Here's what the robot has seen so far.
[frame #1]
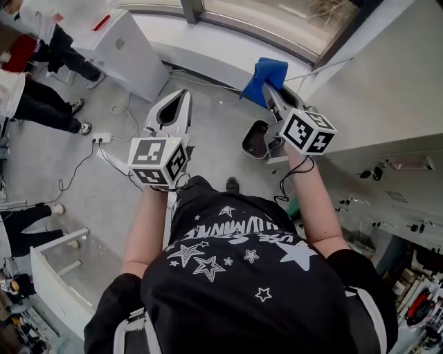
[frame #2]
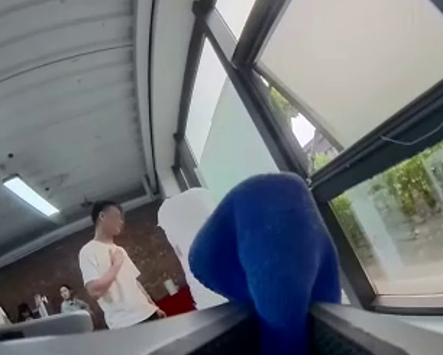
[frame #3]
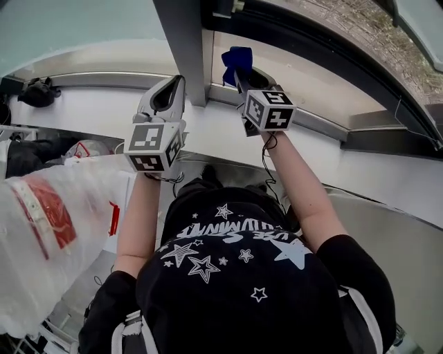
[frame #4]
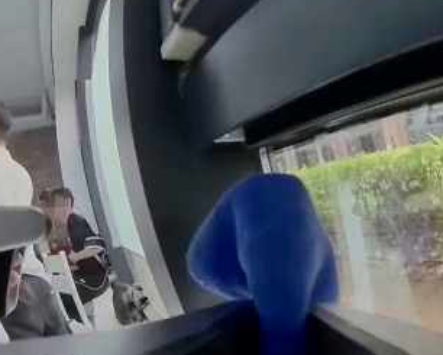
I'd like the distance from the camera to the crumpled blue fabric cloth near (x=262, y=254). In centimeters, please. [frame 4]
It's about 9.2 cm away.
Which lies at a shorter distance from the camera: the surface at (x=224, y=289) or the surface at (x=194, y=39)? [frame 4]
The nearer one is the surface at (x=224, y=289).
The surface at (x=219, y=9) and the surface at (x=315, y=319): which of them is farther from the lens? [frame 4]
The farther one is the surface at (x=219, y=9).
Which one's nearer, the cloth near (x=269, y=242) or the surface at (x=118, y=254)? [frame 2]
The cloth near (x=269, y=242) is closest.
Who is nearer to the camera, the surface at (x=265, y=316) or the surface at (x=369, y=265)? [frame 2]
I'd say the surface at (x=265, y=316).
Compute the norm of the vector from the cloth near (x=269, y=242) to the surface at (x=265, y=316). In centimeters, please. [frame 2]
Roughly 3.3 cm.
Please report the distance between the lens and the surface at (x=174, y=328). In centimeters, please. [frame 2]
Close to 7.4 cm.
